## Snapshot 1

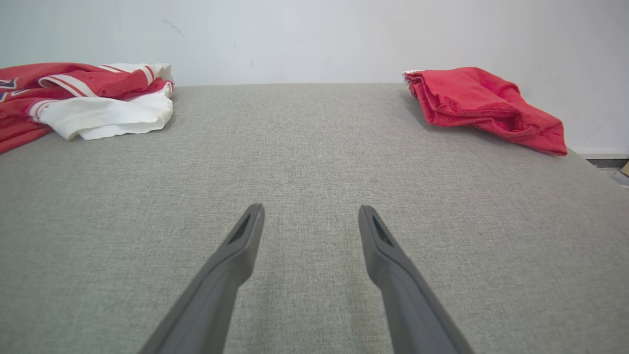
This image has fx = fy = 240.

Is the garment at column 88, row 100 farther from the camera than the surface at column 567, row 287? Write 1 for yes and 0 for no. 1
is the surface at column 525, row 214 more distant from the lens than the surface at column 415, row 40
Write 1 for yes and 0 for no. 0
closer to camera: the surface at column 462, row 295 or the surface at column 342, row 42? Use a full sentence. The surface at column 462, row 295 and the surface at column 342, row 42 differ in depth, and the closer of them is the surface at column 462, row 295.
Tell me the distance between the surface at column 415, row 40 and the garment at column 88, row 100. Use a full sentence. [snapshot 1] The actual distance between the surface at column 415, row 40 and the garment at column 88, row 100 is close to 60.4 cm.
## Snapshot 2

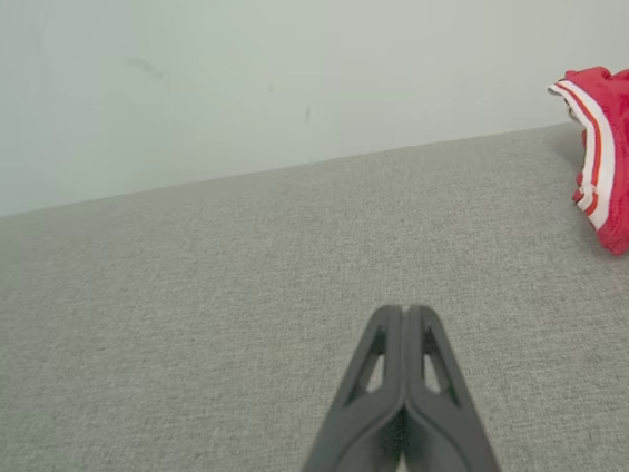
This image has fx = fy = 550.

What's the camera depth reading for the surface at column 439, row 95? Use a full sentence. The estimated depth of the surface at column 439, row 95 from the camera is 60.8 cm.
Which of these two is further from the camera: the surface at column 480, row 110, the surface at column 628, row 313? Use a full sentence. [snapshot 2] In terms of distance to the camera, between the surface at column 480, row 110 and the surface at column 628, row 313 the larger belongs to the surface at column 480, row 110.
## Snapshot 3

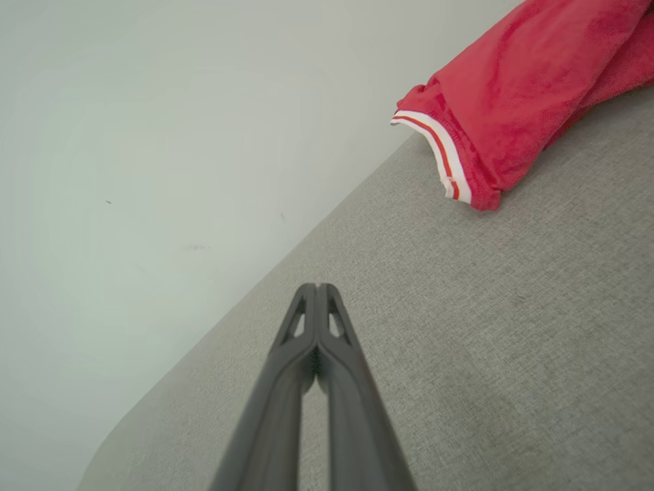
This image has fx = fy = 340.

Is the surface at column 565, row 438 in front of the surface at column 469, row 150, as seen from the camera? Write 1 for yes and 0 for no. 1
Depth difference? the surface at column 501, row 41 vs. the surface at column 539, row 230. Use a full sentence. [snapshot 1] From the camera, the surface at column 501, row 41 is more distant than the surface at column 539, row 230 by 38.2 cm.
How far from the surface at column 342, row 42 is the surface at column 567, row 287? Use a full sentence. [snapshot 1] The distance separating the surface at column 567, row 287 and the surface at column 342, row 42 is roughly 55.4 cm.
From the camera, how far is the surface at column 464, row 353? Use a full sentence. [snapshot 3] Seen from the camera, the surface at column 464, row 353 lies at a depth of 18.9 cm.
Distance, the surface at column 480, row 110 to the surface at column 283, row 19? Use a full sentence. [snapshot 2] The distance of the surface at column 480, row 110 from the surface at column 283, row 19 is about 23.8 cm.
